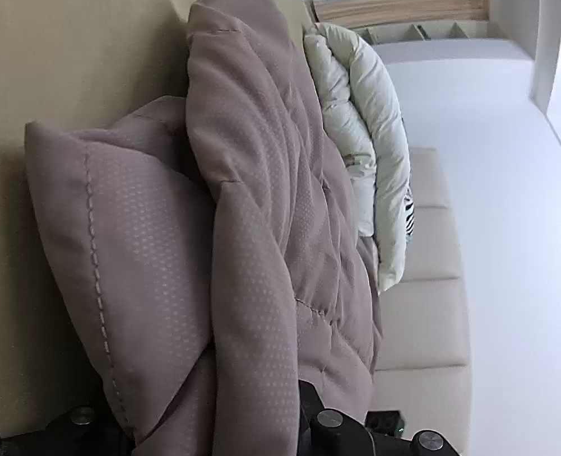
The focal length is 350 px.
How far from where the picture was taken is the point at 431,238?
208.6 cm

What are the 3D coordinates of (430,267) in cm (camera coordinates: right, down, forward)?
(91.8, 21.0, 198.1)

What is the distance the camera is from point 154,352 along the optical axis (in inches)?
2.65

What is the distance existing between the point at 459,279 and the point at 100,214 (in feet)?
7.143

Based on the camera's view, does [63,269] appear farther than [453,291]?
No

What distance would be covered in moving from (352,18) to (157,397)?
327.9cm

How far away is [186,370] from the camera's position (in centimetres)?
7.1

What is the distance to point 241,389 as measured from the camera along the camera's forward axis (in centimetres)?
6.9

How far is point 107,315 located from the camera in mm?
64

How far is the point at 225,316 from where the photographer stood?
7.6 cm

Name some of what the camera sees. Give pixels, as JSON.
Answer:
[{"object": "mauve padded jacket", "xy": [261, 217]}]

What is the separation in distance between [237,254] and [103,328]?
0.034 metres

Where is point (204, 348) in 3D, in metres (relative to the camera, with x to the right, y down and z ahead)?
(-0.017, 0.027, 0.075)

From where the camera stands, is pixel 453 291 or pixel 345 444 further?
pixel 453 291

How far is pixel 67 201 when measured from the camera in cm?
6.6

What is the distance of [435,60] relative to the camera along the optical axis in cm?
252.1

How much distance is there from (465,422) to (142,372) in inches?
78.18
